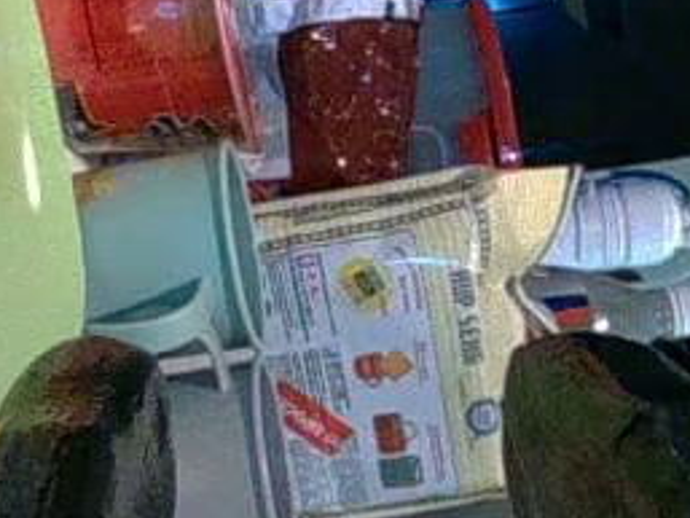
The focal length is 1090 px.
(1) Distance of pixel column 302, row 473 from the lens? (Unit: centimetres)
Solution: Approx. 50.2 cm.
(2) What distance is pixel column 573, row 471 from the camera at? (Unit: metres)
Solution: Approx. 0.088 m.
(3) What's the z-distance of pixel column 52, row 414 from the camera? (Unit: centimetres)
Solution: Approx. 8.2 cm.
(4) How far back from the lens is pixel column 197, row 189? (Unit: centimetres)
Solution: Approx. 39.4 cm.
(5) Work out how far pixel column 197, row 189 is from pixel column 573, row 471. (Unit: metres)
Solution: Approx. 0.318 m.
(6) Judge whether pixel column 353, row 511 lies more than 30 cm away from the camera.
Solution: Yes.
